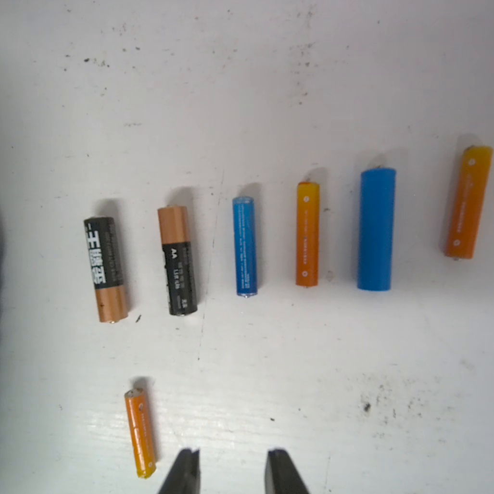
required lateral move for the thin orange battery at [138, 408]: Left.
forward gap from the gripper tips along the gripper's pointing direction to the thin orange battery at [138, 408]: 6.2 centimetres.
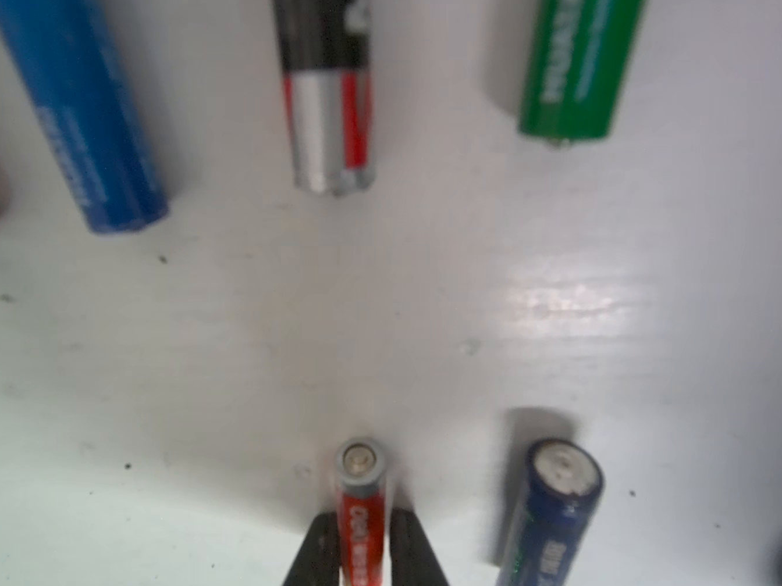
required lateral move for the blue-printed battery at [46, 9]: Left.
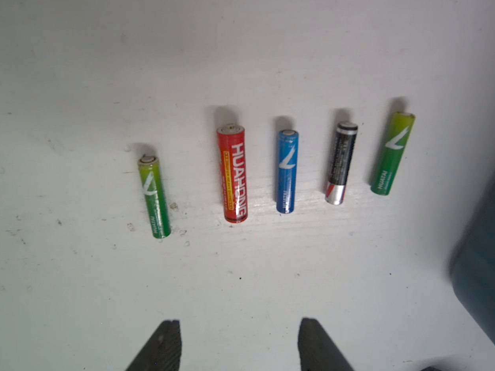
required lateral move for the blue battery at [287, 136]: Right.
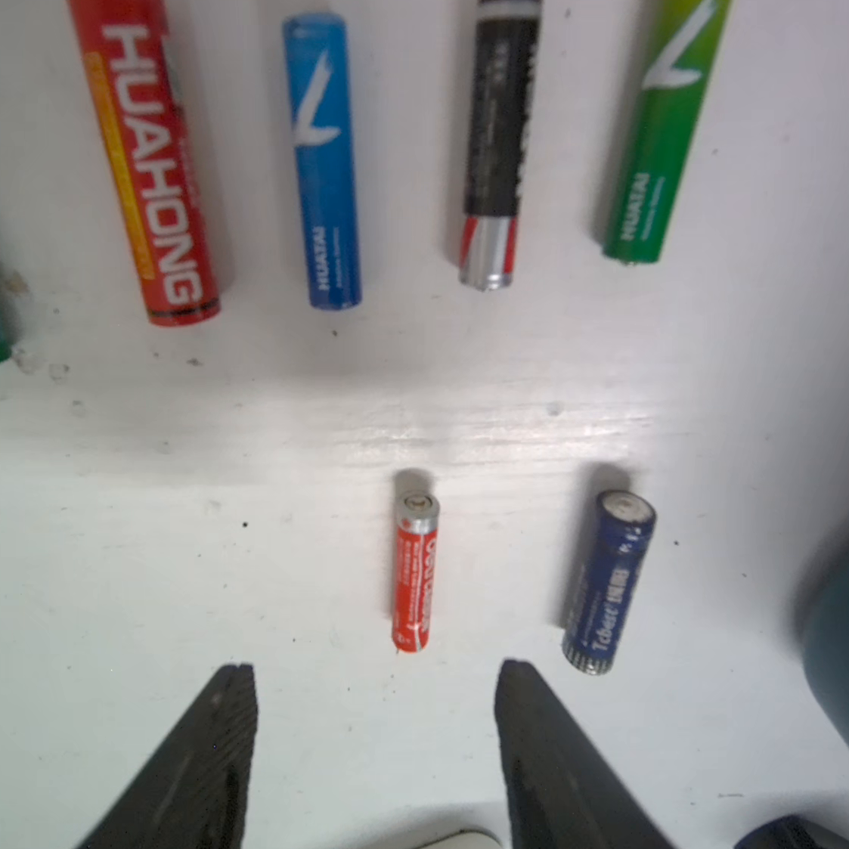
required lateral move for the small red battery at [118, 10]: Left.
